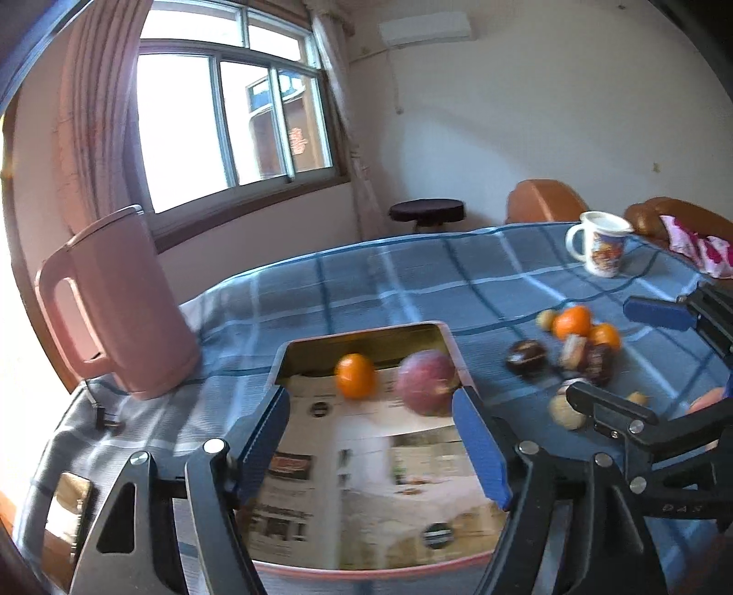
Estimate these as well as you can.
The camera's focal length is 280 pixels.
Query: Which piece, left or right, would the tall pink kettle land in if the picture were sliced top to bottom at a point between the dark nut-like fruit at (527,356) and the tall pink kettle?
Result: left
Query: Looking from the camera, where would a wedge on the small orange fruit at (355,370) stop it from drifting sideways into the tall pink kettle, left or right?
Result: left
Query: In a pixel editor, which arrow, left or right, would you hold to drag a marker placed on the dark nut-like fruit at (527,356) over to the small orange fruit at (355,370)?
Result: left
